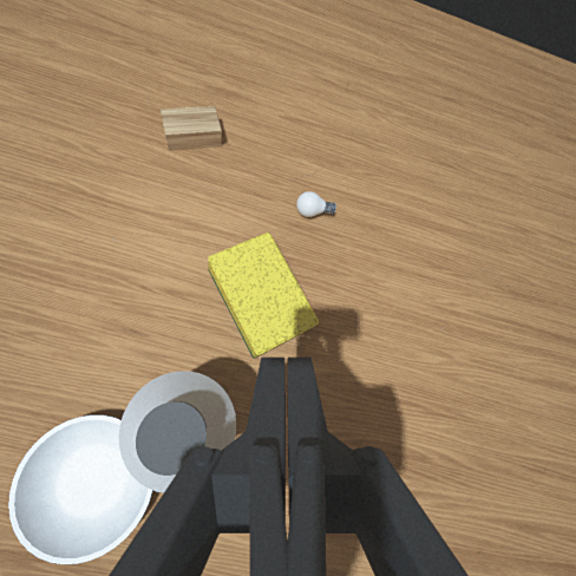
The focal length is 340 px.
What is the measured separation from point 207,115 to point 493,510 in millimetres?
448

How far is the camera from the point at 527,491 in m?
0.313

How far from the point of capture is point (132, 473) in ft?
0.573

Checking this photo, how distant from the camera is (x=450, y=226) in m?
0.385

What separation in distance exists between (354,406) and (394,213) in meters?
0.209

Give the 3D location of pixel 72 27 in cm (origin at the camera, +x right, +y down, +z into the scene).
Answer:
(-23.0, -27.8, 35.8)

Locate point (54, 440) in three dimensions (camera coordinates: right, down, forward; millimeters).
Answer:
(-163, 107, 237)

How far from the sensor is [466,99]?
0.455m

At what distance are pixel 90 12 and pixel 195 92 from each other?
0.149 metres

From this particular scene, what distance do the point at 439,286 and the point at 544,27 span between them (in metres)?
2.073

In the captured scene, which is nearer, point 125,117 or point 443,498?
point 443,498

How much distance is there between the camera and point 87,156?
31.9 cm

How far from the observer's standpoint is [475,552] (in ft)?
0.944

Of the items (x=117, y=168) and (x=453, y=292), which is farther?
(x=453, y=292)

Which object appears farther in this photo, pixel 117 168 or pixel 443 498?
pixel 117 168

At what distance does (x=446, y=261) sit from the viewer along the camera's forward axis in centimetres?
37.0

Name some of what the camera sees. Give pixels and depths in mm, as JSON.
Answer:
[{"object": "sponge", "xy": [261, 294], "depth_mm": 283}, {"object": "bottle", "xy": [174, 425], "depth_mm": 151}, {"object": "block", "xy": [191, 128], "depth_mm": 324}, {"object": "bulb", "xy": [314, 204], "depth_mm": 329}, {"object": "bowl", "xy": [76, 492], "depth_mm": 239}]

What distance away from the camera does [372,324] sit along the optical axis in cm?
33.0
